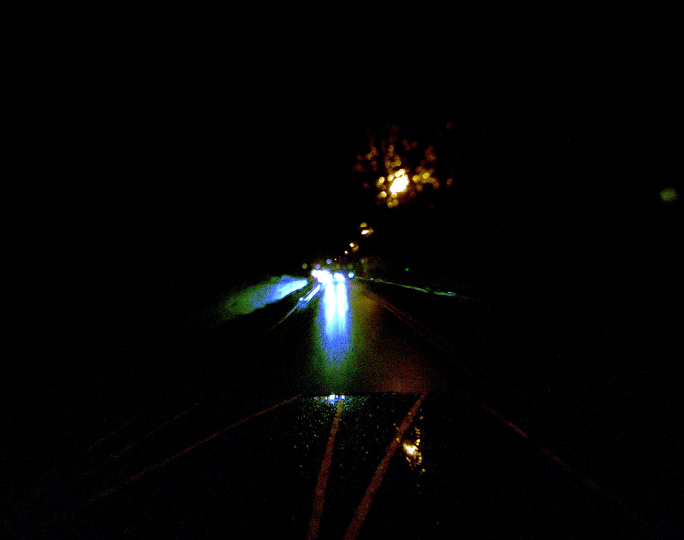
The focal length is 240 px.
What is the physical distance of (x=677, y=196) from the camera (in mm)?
5081

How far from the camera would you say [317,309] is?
10383mm

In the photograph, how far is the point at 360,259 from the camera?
67.2m

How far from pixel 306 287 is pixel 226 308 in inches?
595

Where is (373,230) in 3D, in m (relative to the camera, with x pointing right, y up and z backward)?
(2.40, 3.42, -19.30)

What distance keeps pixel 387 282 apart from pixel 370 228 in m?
8.87

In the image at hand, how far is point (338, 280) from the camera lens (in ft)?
101

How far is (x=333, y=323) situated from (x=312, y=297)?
8241 mm

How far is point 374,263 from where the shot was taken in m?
42.2

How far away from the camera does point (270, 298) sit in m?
10.7

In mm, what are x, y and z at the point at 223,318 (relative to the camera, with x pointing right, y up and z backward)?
(-3129, -1181, -6261)

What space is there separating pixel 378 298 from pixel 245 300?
24.7 ft

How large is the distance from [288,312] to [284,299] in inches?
167

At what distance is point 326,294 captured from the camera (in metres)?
16.8

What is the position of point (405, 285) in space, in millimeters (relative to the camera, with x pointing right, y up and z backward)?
(5338, -1126, -20649)

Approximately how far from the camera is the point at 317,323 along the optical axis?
7780mm

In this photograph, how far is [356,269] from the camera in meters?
74.8
